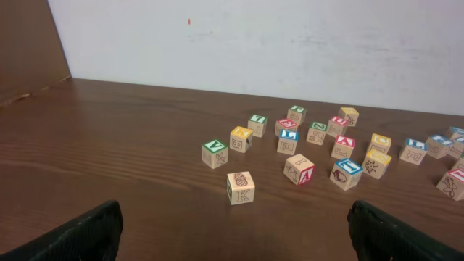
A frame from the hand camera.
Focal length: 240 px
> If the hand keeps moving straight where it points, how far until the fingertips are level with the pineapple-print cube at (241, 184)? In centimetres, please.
16.6
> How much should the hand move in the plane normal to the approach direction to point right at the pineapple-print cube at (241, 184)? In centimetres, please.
right 1.0, then down 11.9
